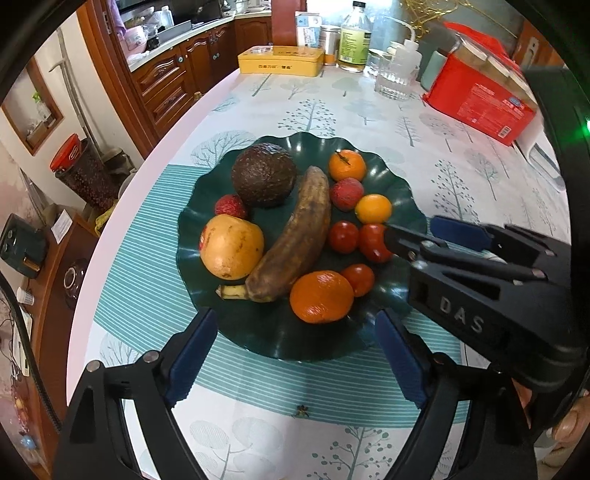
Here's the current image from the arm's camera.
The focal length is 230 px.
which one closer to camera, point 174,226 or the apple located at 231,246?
apple located at 231,246
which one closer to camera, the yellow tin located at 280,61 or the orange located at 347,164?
orange
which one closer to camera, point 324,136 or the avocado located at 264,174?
avocado located at 264,174
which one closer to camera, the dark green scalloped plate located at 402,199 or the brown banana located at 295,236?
brown banana
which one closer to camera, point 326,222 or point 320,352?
point 320,352
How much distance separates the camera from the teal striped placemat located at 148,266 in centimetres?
20.8
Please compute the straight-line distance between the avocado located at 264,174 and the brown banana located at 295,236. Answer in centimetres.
5.9
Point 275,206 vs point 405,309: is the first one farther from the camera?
yes
